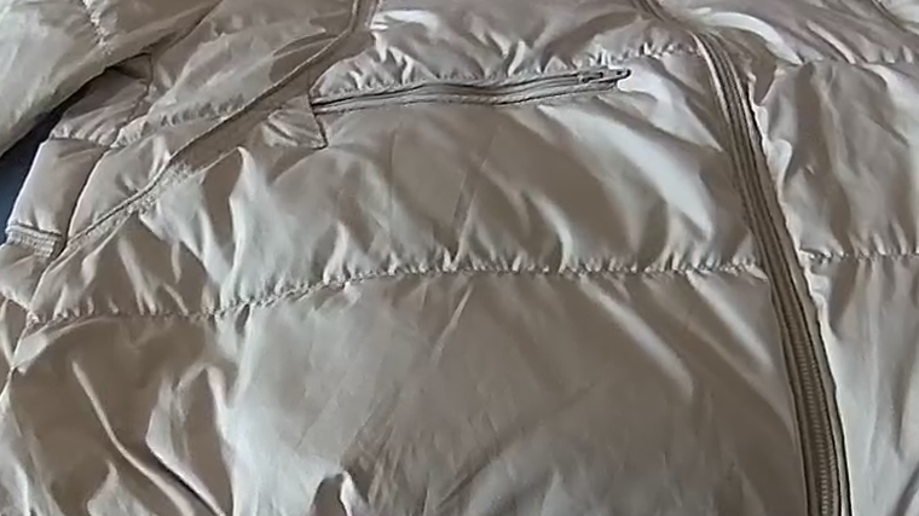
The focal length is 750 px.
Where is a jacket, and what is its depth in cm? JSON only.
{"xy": [463, 219], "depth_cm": 23.5}
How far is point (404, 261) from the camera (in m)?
0.23
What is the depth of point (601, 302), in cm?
22.2
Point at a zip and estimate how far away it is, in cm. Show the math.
Location: (537, 88)
Opposite edges: (312, 104), (617, 84)
Span in the image = sqrt((617 - 312)^2 + (104 - 84)^2) = 306 px
Actual span: about 12.2 cm
Distance = focal length * actual span / span in the image = 750 * 12.2 / 306 = 29.9 cm
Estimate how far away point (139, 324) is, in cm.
23.8
